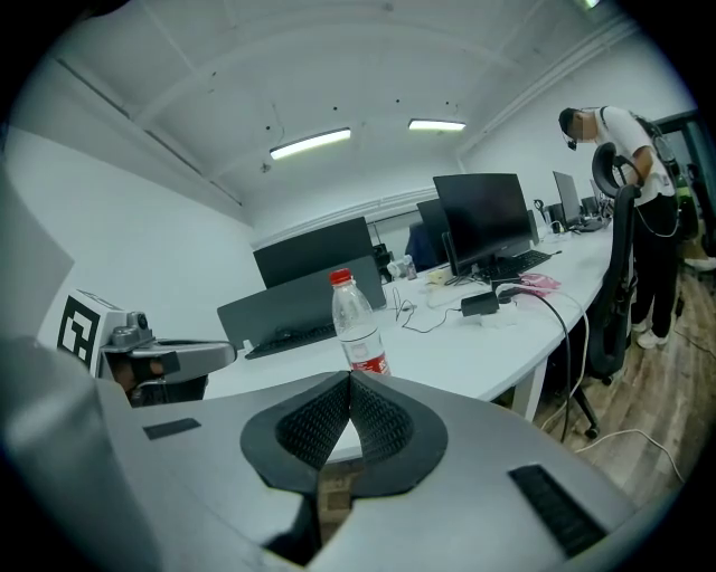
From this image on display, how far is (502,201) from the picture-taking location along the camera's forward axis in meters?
0.600

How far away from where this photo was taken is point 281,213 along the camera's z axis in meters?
3.074

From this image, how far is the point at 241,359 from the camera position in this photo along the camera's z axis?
2.083 feet

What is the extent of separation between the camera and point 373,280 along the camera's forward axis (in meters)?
0.731

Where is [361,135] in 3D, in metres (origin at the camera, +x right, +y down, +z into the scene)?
(0.105, -2.645, 2.384)

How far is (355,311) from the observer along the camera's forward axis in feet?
0.761

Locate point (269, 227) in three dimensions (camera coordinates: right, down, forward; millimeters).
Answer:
(-1762, -1188, 3099)

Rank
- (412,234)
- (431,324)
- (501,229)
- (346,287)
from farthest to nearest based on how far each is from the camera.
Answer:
(412,234) > (501,229) > (431,324) > (346,287)

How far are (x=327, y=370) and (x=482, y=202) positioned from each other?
0.868 m

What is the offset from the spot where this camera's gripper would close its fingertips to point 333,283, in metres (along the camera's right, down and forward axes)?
(-0.025, -0.057, 0.137)

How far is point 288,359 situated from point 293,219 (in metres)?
3.174

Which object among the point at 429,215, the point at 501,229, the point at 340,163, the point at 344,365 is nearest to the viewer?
the point at 344,365

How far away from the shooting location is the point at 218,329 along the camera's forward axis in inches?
60.70

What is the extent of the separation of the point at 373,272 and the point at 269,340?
0.584 m

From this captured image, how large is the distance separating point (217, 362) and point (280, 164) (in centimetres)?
371.0

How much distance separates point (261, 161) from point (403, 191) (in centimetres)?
275.1

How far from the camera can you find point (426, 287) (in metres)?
0.862

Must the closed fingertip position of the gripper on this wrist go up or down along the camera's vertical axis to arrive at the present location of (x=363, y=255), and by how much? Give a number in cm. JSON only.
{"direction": "up", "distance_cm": 21.2}

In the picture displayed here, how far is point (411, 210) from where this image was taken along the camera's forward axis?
11.455 feet

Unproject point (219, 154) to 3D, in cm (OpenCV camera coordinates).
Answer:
(-205.1, -198.1, 172.8)

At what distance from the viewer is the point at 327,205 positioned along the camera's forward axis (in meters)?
3.103

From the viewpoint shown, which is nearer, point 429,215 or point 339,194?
point 429,215

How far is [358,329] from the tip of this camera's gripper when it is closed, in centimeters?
12.3

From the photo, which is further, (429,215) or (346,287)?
(429,215)

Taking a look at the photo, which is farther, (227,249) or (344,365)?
(227,249)

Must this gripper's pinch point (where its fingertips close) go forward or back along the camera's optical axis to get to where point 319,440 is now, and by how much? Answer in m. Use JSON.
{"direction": "back", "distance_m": 0.040}

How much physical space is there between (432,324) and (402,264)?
94.0 centimetres
